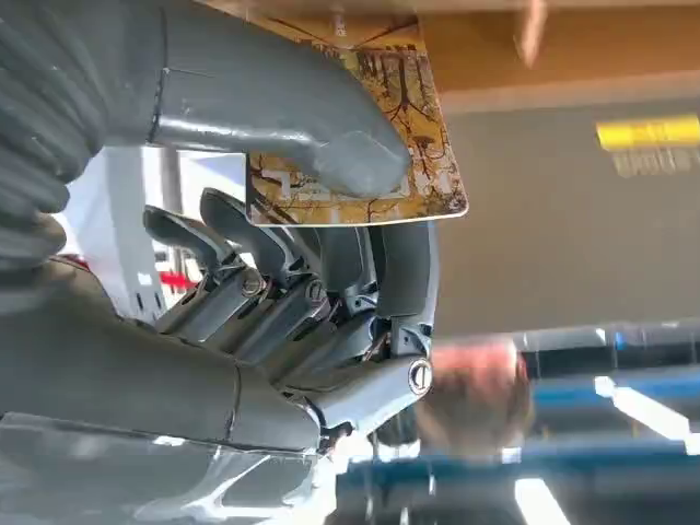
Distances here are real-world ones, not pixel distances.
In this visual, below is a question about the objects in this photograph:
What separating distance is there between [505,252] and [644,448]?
411.4 centimetres

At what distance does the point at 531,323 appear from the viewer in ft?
0.933

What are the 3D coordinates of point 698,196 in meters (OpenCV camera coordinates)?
(0.238, -0.045, 0.301)

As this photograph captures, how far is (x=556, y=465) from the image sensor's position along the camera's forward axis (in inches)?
141.24

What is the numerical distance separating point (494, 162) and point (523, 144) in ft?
0.086

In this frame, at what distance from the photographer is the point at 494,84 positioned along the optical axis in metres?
0.171

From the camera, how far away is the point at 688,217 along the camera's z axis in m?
0.296

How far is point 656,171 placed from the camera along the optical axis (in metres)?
0.313

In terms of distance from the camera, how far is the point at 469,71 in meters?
0.175

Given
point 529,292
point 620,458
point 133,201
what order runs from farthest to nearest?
point 620,458 > point 133,201 > point 529,292

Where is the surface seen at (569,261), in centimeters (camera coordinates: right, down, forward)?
(14.3, 0.0, 29.6)

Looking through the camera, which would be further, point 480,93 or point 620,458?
point 620,458

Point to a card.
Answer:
(424, 130)

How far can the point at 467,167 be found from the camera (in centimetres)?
33.6

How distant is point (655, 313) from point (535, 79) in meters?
0.189

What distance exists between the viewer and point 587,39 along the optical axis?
0.169 metres

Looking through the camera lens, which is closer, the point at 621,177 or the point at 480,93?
the point at 480,93

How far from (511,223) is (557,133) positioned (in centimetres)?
8.4
